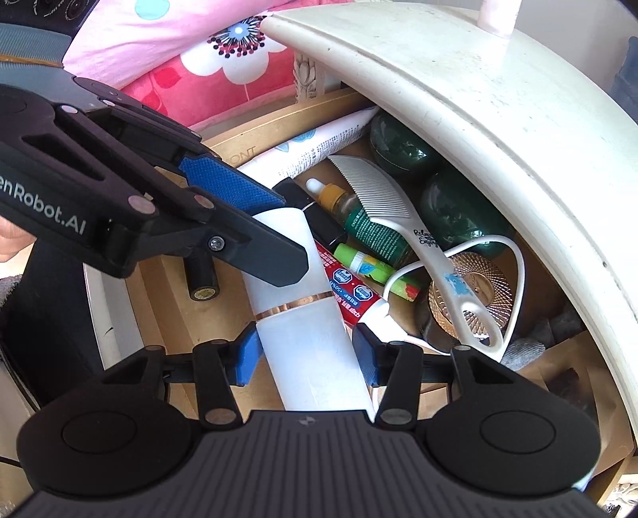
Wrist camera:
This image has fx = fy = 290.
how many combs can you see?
just one

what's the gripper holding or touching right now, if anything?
it has a white bottle-like container with a shiny copper band between its blue-padded jaws.

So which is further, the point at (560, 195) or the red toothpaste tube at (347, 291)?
red toothpaste tube at (347, 291)

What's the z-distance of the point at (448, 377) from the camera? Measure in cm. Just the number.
8.1

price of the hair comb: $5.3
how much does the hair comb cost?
$5.3

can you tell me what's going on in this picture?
a black gripper is reaching into an open wooden drawer under a white tabletop, full of odds and ends like a comb, tubes and bottles, with pink floral fabric behind it.

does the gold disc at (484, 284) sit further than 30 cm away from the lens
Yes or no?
no

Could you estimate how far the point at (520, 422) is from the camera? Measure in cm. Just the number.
4.5

